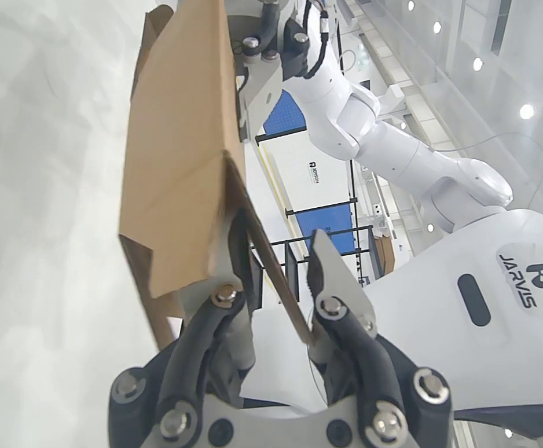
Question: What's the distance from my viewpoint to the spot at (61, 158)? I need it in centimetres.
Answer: I'd say 26 centimetres.

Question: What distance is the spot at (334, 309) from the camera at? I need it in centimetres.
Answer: 9 centimetres.

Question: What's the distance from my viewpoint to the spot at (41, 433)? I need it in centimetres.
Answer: The spot at (41, 433) sits about 19 centimetres away.

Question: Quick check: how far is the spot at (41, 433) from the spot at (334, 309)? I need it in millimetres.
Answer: ~252 millimetres

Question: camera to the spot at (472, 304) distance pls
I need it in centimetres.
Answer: The spot at (472, 304) sits about 33 centimetres away.

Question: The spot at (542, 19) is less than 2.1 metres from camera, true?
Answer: No

